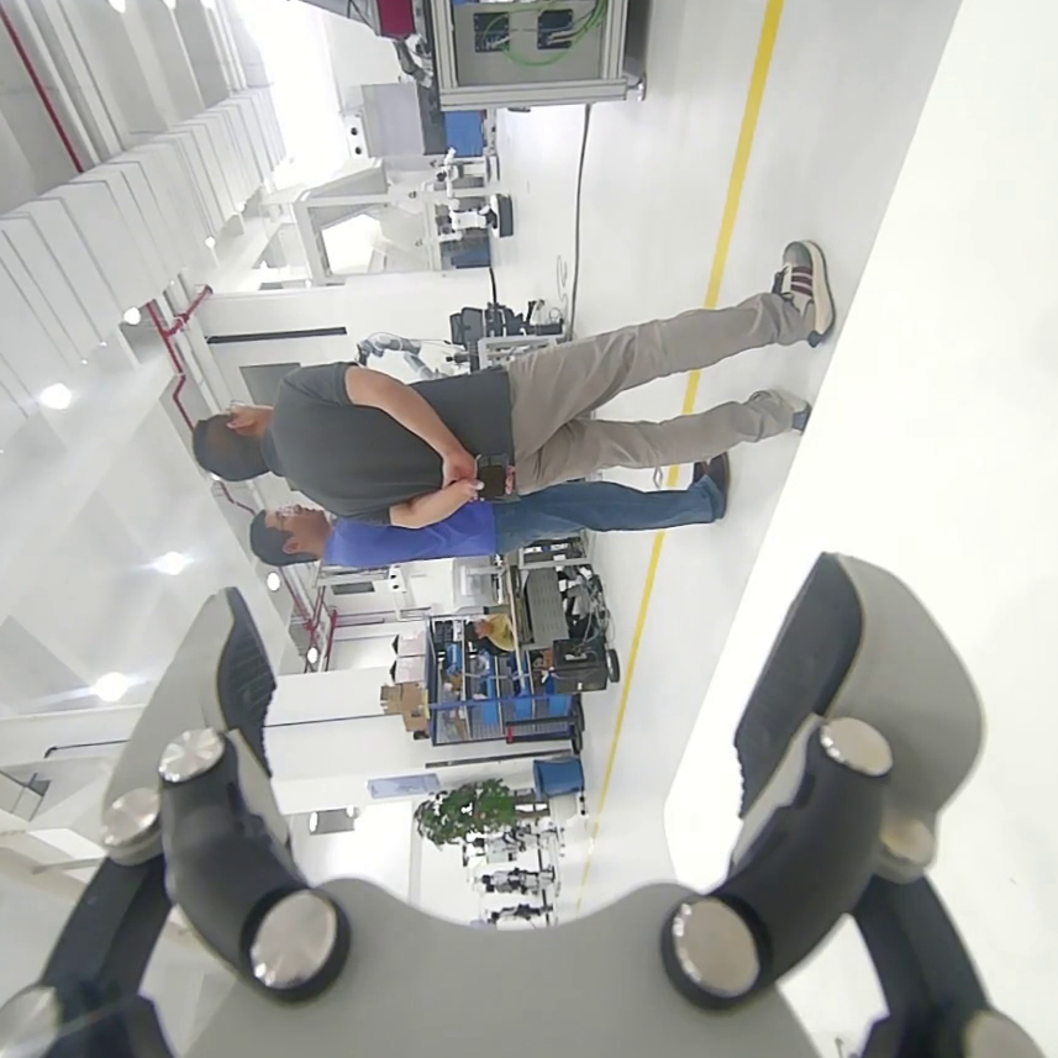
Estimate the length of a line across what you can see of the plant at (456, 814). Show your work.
Actual size ≈ 111.0 cm
Endpoints: (417, 826), (515, 797)
Size in pixels = √((515 - 417)² + (826 - 797)²) = 102 px
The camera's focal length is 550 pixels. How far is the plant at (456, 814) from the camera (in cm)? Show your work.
Depth = focal length · actual size / size in pixels = 550 · 111.0 / 102 = 598.5 cm
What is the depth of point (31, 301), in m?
2.709
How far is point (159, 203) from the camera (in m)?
3.508
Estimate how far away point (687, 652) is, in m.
2.630
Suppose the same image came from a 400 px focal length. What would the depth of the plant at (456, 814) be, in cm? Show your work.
Depth = focal length · actual size / size in pixels = 400 · 111.0 / 102 = 435.3 cm
